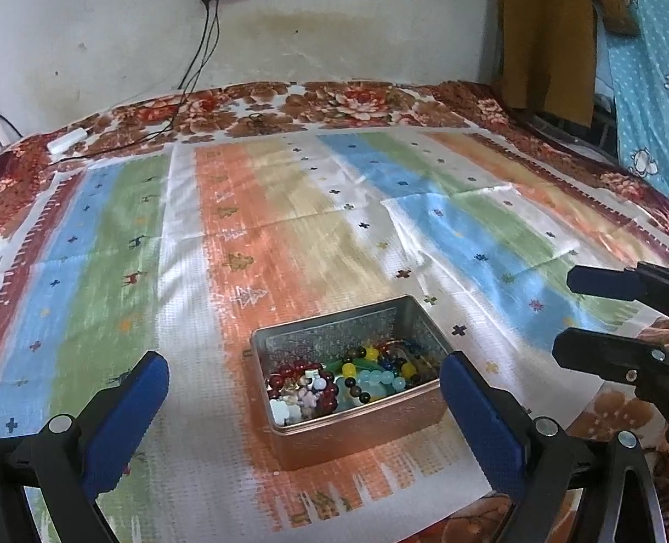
range to the surface at [398, 113]	40.7 inches
est. distance the striped cloth located at [298, 207] to the surface at [398, 113]	28.2 inches
which farther the surface at [332, 97] or the surface at [403, 288]	the surface at [332, 97]
the striped cloth located at [298, 207] z-depth	21.0 inches
which farther the surface at [381, 90] or the surface at [157, 253]	the surface at [381, 90]
